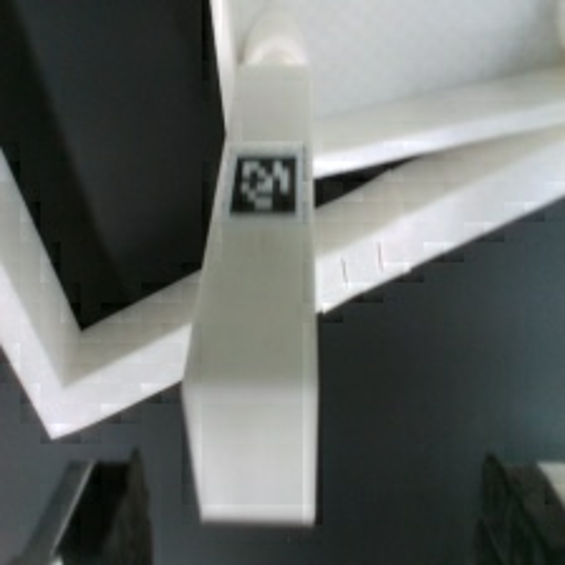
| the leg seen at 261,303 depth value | 3.9 inches. |
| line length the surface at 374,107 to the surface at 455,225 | 2.3 inches. |
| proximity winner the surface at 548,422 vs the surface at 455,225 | The surface at 455,225. |
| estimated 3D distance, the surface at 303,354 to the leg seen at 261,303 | 0.6 inches. |
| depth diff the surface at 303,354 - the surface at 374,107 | -5.0 inches. |
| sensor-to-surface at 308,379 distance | 3.5 inches. |
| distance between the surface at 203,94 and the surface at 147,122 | 1.2 inches. |
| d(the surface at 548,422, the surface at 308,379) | 12.2 inches. |
